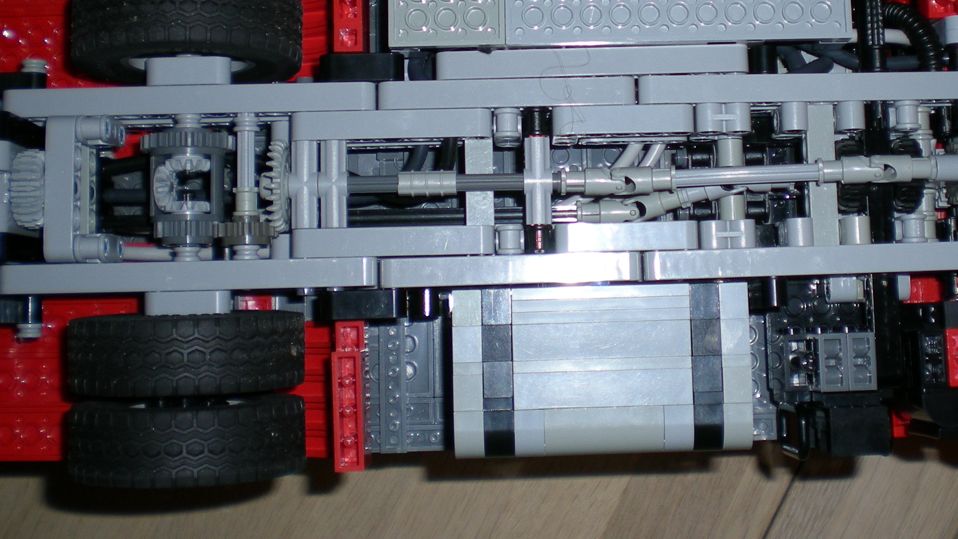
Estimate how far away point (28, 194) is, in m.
0.404
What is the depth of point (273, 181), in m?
0.403
